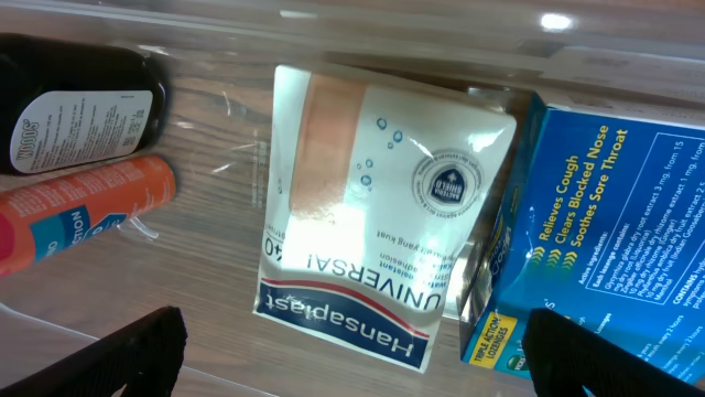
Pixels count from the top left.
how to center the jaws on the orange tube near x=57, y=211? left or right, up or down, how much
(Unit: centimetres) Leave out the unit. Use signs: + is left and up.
[+11.0, +1.1]
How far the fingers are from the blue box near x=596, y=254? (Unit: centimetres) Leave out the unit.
8.7
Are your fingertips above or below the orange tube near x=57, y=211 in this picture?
Below
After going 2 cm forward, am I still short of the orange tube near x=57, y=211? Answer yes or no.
Yes
